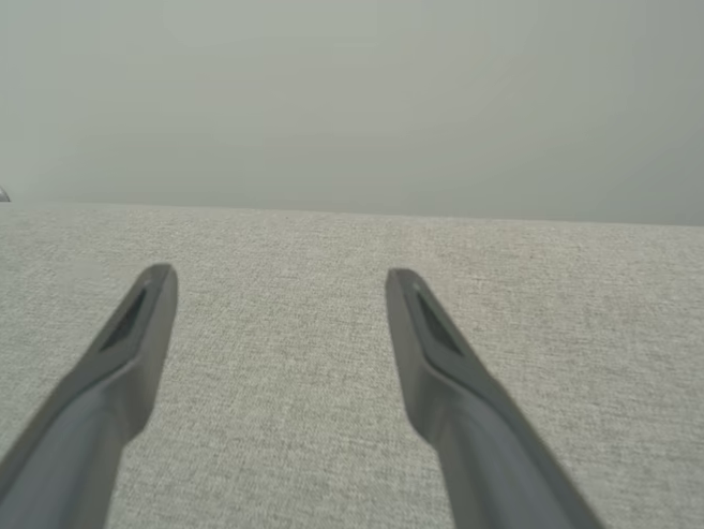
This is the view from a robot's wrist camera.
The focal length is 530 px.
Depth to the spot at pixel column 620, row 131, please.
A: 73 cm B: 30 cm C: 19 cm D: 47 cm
D: 47 cm
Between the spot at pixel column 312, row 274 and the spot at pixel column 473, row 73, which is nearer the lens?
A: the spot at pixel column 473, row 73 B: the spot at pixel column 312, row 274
B: the spot at pixel column 312, row 274
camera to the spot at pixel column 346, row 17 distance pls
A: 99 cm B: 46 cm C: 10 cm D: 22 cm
B: 46 cm
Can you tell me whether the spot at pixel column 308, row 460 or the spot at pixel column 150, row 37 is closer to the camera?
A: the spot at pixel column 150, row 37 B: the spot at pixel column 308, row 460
B: the spot at pixel column 308, row 460
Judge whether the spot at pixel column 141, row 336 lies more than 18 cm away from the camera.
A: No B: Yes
A: No
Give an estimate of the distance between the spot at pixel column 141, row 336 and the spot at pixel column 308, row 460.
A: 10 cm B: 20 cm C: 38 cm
A: 10 cm
